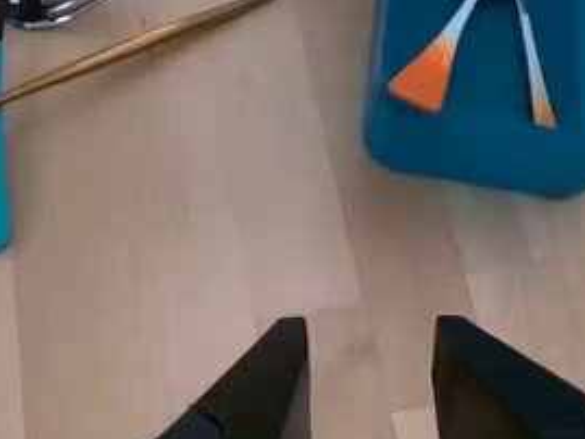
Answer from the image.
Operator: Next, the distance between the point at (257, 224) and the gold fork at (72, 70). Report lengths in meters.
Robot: Somewhere around 0.108 m.
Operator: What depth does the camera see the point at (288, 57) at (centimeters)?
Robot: Around 34.2 cm.
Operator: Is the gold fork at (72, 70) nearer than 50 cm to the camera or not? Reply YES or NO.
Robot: YES
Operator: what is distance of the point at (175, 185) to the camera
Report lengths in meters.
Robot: Somewhere near 0.309 m.
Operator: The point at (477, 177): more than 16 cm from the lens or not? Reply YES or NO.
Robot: YES
